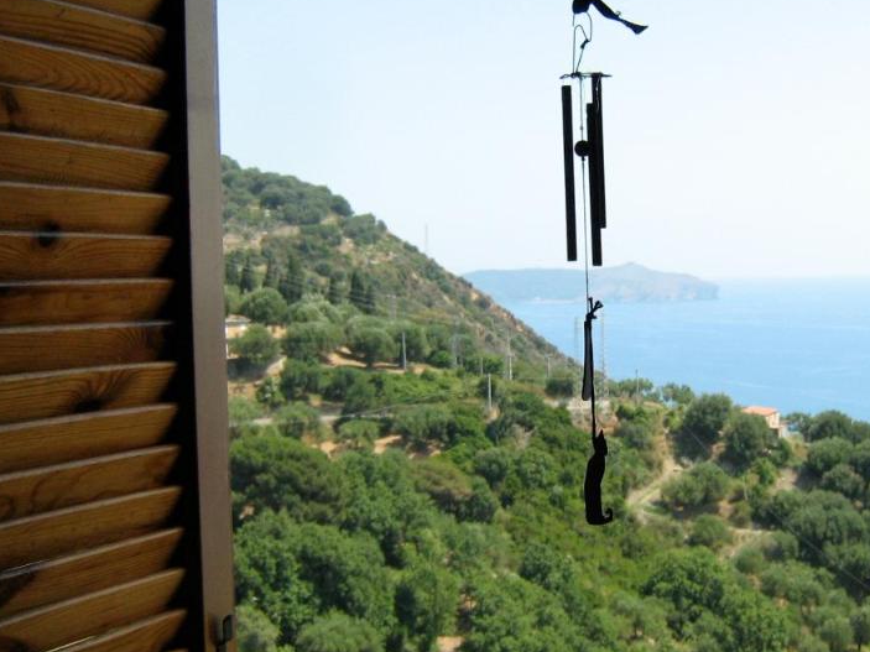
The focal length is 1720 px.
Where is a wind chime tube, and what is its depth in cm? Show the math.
Position in the image: (568, 175)
Edges: (567, 83), (572, 259)
Apparent size = sqrt((572 - 567)^2 + (259 - 83)^2) = 176 px
Physical size ≈ 20.0 cm
Depth = focal length * physical size / apparent size = 1720 * 20.0 / 176 = 195.5 cm
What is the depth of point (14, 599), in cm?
162.6
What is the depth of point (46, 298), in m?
1.669
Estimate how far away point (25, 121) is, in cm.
165.0
